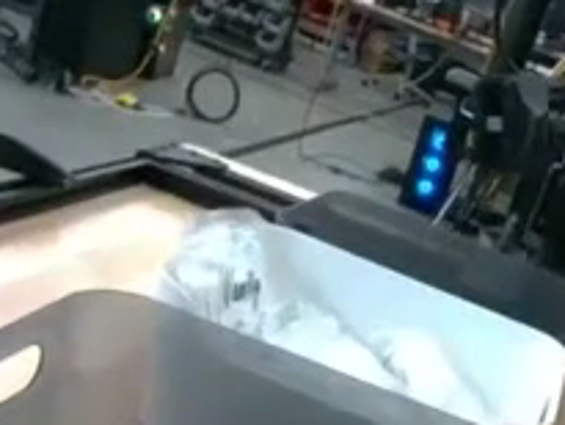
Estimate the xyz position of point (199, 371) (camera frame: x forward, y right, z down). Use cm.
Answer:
(39.8, -3.4, 6.8)

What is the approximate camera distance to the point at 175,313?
402 mm

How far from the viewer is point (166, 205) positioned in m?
0.719

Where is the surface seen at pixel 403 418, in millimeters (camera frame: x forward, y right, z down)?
(381, 51, 88)

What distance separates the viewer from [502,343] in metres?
0.478

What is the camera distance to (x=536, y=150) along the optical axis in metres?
0.617

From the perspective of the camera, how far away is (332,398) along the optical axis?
388mm

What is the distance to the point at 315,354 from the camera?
0.436 meters

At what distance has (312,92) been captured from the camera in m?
4.085

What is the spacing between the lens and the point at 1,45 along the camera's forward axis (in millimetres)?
3894

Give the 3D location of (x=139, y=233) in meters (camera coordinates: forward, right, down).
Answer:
(0.655, -0.093, 0.016)

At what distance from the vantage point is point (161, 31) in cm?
400.3

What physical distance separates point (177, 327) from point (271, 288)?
0.088 metres

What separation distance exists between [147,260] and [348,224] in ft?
0.430
